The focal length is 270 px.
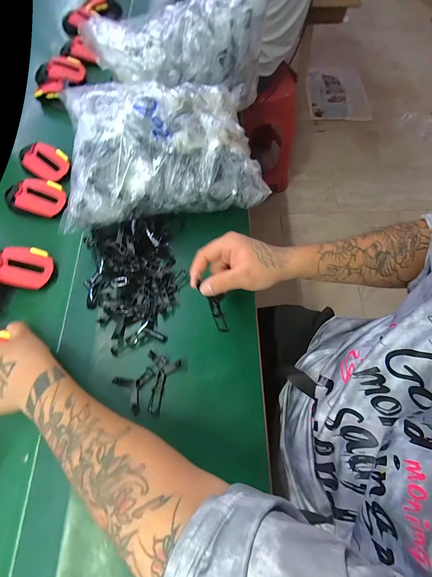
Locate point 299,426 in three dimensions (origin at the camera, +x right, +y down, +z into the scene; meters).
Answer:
(0.119, 0.197, 0.389)

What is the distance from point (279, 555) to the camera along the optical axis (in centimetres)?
17.7

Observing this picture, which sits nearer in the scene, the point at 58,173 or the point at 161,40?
the point at 161,40

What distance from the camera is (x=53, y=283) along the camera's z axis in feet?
1.494

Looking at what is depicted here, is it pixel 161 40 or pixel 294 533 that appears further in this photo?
pixel 161 40

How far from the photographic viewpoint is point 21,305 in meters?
0.436

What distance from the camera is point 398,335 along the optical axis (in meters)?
0.278

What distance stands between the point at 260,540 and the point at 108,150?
447 millimetres

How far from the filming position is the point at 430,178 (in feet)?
4.306

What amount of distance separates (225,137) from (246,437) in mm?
423

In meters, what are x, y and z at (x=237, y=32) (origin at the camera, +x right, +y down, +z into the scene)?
(0.035, -0.409, 0.437)

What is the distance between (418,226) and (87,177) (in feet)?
1.524

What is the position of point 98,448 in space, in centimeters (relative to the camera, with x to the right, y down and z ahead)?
(-11.1, 15.1, 25.6)

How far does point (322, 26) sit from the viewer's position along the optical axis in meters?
1.097

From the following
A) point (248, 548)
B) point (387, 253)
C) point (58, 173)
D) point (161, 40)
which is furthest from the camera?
point (58, 173)

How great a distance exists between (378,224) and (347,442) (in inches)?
50.50

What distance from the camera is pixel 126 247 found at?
0.438 m

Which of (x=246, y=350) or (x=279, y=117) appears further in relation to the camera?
(x=279, y=117)

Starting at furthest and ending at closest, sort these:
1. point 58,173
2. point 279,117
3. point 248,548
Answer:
1. point 279,117
2. point 58,173
3. point 248,548

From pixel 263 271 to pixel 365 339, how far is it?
16.8cm

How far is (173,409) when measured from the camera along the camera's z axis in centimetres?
37.5

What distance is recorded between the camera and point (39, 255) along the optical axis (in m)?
0.438

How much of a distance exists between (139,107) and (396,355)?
446 mm
